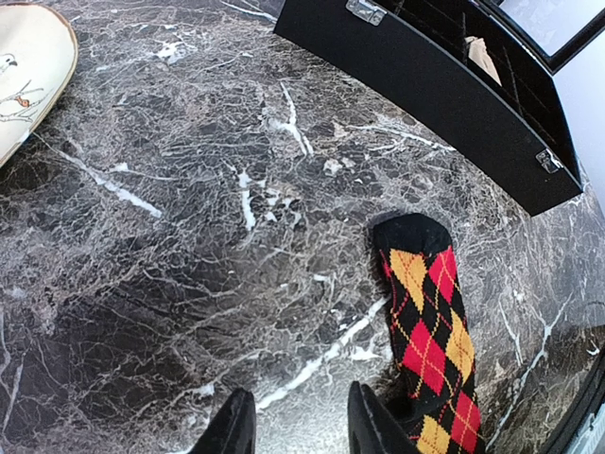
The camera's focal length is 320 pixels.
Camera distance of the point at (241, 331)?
The camera is 17.1cm from the point at (241, 331).
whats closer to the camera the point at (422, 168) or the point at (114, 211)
It's the point at (114, 211).
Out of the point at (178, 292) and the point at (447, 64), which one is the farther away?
The point at (447, 64) is further away.
